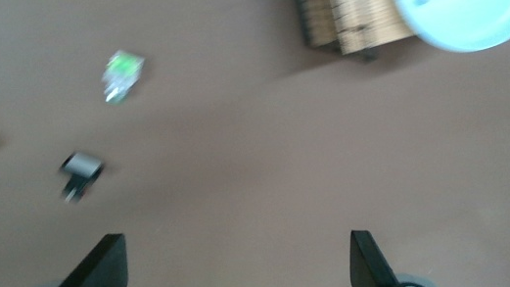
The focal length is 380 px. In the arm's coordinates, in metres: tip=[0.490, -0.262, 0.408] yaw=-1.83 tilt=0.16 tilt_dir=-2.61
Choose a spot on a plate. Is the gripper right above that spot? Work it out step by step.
Plate: pixel (484, 2)
Where the gripper would land: (225, 84)
Offset right in the picture ≈ 0.290 m
Offset up in the picture ≈ 0.109 m
Picture right, in the arm's axes = (cos(yaw), sin(yaw)) = (cos(-1.83), sin(-1.83)) = (-0.256, -0.967)
Picture up, in the arm's axes = (-sin(yaw), cos(yaw)) = (0.967, -0.256)
Move = offset right · picture right + offset up · picture up = 0.290 · (-0.256, -0.967) + 0.109 · (0.967, -0.256) = (0.031, -0.308) m
Target = tip + move = (0.490, -0.262) + (0.031, -0.308) = (0.521, -0.570) m
Distance to move = √(0.031² + (-0.308)²) = 0.310 m
Lined up (within 0.02 m)? 0.310 ≥ 0.02, so no
